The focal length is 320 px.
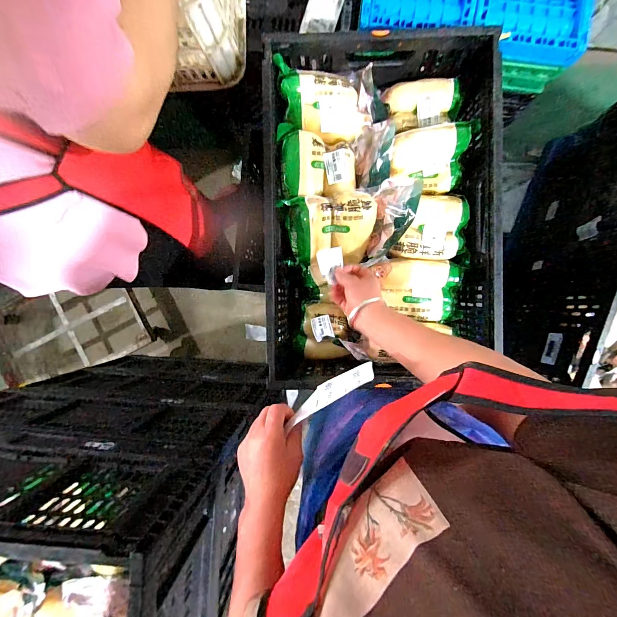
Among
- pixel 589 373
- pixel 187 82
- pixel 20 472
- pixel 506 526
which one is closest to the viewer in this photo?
pixel 506 526

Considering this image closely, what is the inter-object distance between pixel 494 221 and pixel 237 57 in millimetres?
620

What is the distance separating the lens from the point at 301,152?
22.82 inches

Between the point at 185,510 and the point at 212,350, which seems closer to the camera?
the point at 185,510

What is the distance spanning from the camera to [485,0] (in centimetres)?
53.5

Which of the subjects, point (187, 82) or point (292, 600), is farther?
point (187, 82)

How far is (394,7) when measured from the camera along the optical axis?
0.550 m

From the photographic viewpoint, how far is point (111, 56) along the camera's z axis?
28.3cm

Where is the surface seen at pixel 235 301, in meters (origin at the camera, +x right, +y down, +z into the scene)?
(-0.306, -0.034, 1.364)

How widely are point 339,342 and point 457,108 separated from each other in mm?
507

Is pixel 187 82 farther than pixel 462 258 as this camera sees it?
Yes

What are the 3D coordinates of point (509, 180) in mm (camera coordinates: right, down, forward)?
(809, -515, 1219)

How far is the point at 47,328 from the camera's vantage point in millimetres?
1433

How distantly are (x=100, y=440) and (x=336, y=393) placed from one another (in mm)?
443

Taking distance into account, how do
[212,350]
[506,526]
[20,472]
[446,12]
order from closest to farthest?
[506,526], [20,472], [446,12], [212,350]

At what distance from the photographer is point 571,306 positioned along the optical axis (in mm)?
747

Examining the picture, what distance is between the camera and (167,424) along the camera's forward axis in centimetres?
65.4

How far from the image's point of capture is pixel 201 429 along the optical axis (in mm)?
629

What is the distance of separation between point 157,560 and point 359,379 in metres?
0.301

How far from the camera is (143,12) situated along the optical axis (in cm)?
30.3

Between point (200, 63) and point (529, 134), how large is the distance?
1245 mm

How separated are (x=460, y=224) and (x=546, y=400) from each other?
43.5cm

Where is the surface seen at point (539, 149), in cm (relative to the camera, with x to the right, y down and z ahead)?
(90.5, -62.1, 118.0)
